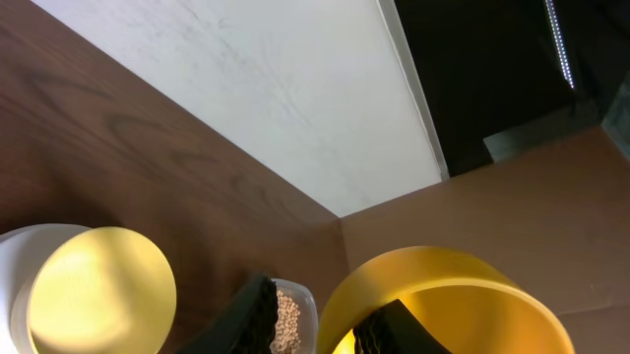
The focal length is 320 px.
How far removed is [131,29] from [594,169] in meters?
1.010

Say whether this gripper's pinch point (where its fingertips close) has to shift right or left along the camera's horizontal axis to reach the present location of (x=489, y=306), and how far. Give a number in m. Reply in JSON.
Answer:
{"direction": "right", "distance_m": 0.066}

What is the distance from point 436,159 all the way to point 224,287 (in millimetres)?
632

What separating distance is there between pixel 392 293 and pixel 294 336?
529 millimetres

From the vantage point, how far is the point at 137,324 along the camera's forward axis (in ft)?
0.973

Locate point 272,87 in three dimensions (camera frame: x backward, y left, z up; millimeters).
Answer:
(-541, 78, 153)

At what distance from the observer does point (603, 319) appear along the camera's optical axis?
0.667m

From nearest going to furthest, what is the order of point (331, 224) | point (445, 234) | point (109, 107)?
point (109, 107), point (445, 234), point (331, 224)

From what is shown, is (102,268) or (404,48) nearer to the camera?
(102,268)

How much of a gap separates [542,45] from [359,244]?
27.46 inches

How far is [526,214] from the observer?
32.15 inches

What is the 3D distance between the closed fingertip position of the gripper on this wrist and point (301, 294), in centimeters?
49.9

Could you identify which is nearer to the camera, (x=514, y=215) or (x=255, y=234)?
(x=255, y=234)

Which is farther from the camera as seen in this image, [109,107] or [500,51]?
[500,51]

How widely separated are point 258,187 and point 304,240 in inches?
7.89

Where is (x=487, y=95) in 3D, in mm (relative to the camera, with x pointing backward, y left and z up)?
(-722, -385, 186)

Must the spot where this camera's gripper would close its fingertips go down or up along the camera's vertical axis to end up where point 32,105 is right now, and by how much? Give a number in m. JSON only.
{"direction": "up", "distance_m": 0.108}

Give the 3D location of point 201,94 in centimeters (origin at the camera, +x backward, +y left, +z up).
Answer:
(-53.0, 19.5, 13.7)

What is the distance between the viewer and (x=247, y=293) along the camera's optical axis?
0.252 feet

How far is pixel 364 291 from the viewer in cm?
8.3

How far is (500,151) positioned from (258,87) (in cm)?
71.3

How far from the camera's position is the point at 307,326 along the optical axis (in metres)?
0.554

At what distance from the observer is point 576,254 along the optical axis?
2.398ft

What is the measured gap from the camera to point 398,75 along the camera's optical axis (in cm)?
56.9

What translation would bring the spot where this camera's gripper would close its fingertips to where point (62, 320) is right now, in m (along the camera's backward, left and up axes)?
(-0.163, 0.208, -0.083)

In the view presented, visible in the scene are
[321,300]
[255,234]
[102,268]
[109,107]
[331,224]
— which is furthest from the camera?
[331,224]

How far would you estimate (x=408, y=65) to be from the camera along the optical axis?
1.815 ft
